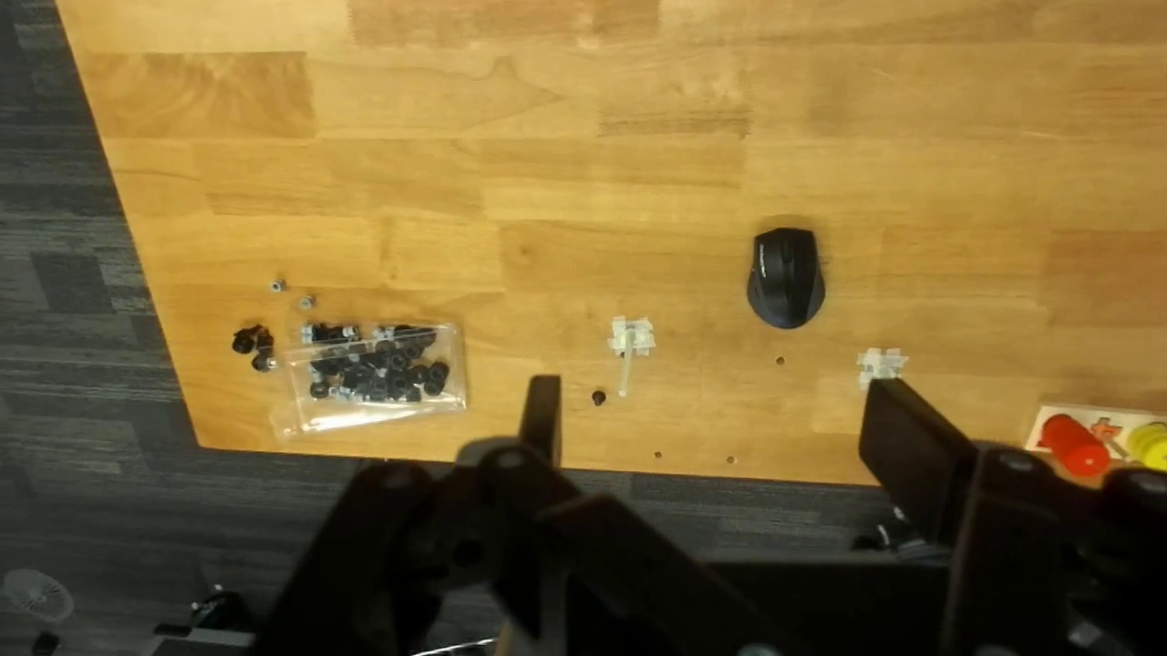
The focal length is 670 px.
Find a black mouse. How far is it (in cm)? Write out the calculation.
Position in the image: (787, 274)
Endpoints: (785, 228), (785, 329)
Size in the image = 329 - 228 = 101 px
Actual size ≈ 9.8 cm
Distance from the camera = focal length × actual size / size in the image = 670 × 9.8 / 101 = 65.0 cm
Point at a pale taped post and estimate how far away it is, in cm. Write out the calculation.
Position in the image: (881, 362)
Endpoints: (860, 372), (903, 355)
Size in the image = √((903 - 860)² + (372 - 355)²) = 46 px
Actual size ≈ 4.4 cm
Distance from the camera = focal length × actual size / size in the image = 670 × 4.4 / 46 = 64.1 cm
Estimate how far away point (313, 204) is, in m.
0.68
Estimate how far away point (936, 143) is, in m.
0.58
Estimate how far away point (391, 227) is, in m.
0.68
